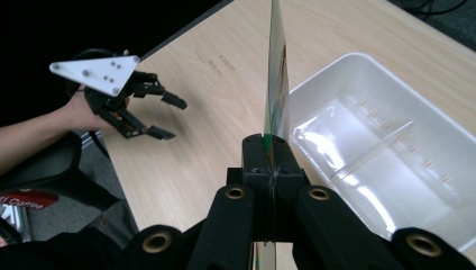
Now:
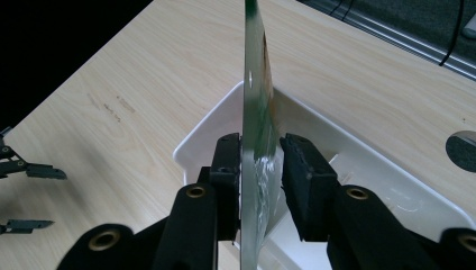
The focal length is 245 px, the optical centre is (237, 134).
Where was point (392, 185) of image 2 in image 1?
[456, 154]
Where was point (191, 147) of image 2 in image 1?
[296, 97]
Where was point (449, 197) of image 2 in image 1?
out of view
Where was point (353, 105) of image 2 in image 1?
[426, 96]
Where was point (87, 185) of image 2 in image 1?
[190, 118]
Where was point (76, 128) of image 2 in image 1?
[184, 75]
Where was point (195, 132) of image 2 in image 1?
[304, 85]
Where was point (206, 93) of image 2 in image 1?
[297, 66]
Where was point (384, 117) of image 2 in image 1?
[454, 110]
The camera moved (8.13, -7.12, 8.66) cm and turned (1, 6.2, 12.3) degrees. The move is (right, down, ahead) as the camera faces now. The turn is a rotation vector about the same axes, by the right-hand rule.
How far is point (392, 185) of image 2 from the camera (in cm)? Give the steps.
In image 1: (456, 154)
Lens distortion: small
Without the rotation = (456, 154) rotated by (-1, -6.2, -12.3) degrees = (412, 116)
Disparity in y = 116 - 185 = -69 px
Pixels from centre = 116 - 134 = -18 px
Depth = (focal length * move down - pixels from centre * move ahead) / disparity = (245 * (-7.12) - (-18) * 8.66) / (-69) = (-1744.4 - (-155.88)) / (-69) = -1588.52 / (-69) = 23.0 cm
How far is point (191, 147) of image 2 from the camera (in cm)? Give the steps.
In image 1: (296, 97)
Lens distortion: small
Without the rotation = (296, 97) rotated by (-1, -6.2, -12.3) degrees = (260, 93)
Disparity in x = 260 - 191 = 69 px
Pixels from centre = 260 - 237 = 23 px
Depth = (focal length * move right - pixels from centre * move ahead) / disparity = (245 * 8.13 - 23 * 8.66) / 69 = (1991.85 - 199.18) / 69 = 1792.67 / 69 = 26.0 cm
